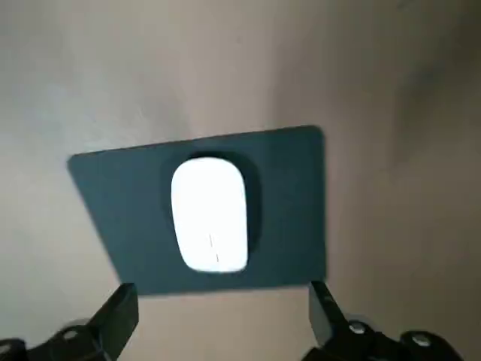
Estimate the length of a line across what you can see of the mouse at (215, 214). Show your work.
Actual size: about 6.3 cm
Opposite edges: (173, 217), (246, 213)
Apparent size = sqrt((246 - 173)^2 + (217 - 213)^2) = 73 px
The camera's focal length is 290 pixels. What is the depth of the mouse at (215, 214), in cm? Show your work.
Distance from the camera = focal length * actual size / apparent size = 290 * 6.3 / 73 = 25.0 cm
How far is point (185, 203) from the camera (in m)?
0.238
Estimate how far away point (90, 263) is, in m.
0.295
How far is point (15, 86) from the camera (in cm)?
21.9
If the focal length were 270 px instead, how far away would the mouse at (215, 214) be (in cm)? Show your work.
Distance from the camera = focal length * actual size / apparent size = 270 * 6.3 / 73 = 23.3 cm
